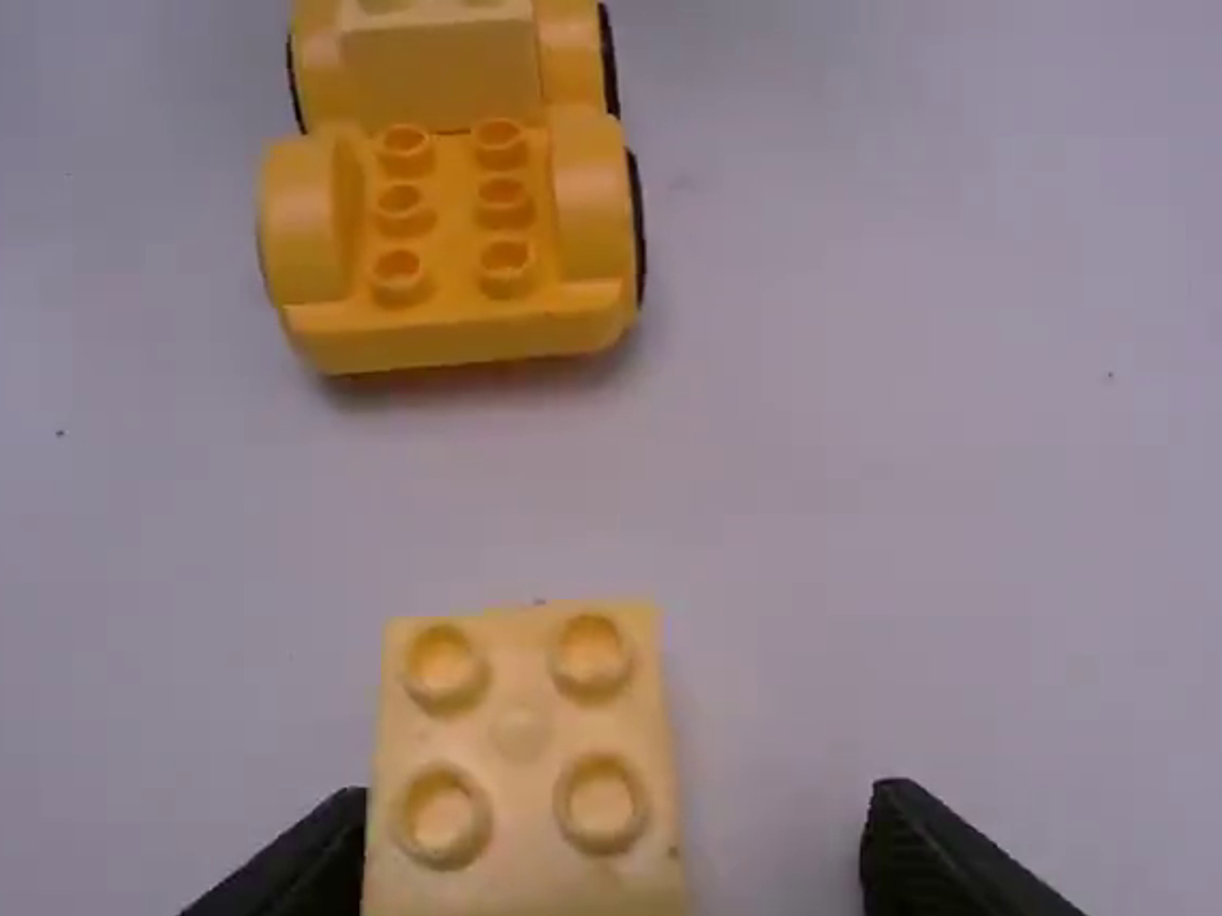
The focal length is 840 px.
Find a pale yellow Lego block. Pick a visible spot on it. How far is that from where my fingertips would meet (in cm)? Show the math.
Where the fingertips would meet: pixel (629, 831), depth ≈ 9.5 cm
Pale yellow Lego block: pixel (523, 865), depth ≈ 8.1 cm
Forward = object depth - fingertip depth = 8.1 - 9.5 = -1.4 cm
Right of the fingertips ≈ -1.0 cm
Down from the fingertips ≈ -0.2 cm
Distance = √(forward² + right² + down²) = √((-1.4)² + (-1.0)² + (-0.2)²) = 1.7 cm
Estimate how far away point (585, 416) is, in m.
0.140
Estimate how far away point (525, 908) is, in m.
0.079
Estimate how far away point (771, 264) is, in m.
0.159
